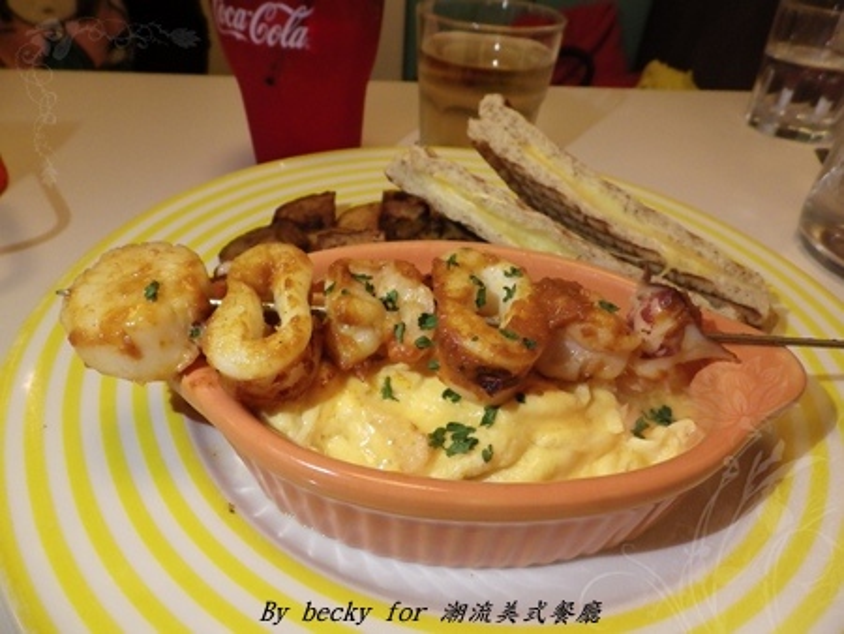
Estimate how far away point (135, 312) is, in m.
0.144
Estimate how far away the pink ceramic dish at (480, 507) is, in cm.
17.6
